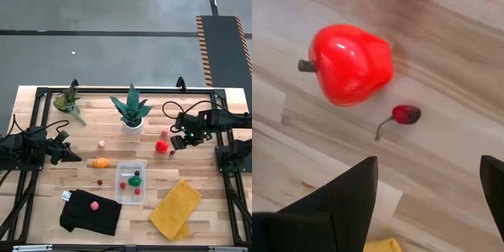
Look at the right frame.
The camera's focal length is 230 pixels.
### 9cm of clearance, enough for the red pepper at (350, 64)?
Yes

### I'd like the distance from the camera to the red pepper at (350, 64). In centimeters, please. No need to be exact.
15cm

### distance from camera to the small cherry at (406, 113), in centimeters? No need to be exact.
18cm

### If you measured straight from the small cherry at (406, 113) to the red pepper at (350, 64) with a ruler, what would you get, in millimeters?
58mm

